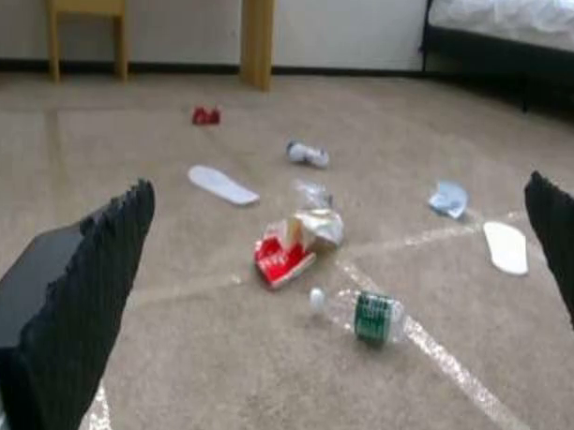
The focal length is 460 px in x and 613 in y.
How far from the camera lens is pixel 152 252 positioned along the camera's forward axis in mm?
1025

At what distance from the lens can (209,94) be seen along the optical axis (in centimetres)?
244.6

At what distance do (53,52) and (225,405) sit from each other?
2095 millimetres

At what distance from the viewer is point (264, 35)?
8.501 ft

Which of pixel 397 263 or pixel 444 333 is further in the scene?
pixel 397 263

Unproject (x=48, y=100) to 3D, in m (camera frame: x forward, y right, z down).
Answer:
(2.010, -1.035, -0.375)

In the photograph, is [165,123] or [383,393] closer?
[383,393]

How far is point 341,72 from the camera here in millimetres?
3348

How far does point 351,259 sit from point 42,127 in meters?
1.249

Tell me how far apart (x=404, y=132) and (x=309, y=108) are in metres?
0.514

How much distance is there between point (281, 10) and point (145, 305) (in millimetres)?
2452

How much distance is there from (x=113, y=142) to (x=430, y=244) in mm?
1104

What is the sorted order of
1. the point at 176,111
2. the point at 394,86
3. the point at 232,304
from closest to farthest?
1. the point at 232,304
2. the point at 176,111
3. the point at 394,86

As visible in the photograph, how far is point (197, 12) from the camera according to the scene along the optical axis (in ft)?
9.206

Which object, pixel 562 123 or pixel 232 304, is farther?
pixel 562 123

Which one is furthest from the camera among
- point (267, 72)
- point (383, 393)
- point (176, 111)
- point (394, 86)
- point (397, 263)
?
point (394, 86)

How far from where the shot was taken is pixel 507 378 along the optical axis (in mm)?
768

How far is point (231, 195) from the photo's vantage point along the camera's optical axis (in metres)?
1.300

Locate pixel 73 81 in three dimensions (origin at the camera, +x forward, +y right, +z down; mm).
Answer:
(2364, -1090, -518)

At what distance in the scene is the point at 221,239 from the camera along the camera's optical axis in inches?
43.26

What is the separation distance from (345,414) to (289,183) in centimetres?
82.8

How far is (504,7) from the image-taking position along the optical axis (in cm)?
299.6

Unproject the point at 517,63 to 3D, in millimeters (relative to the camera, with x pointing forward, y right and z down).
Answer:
(2948, 1535, -760)
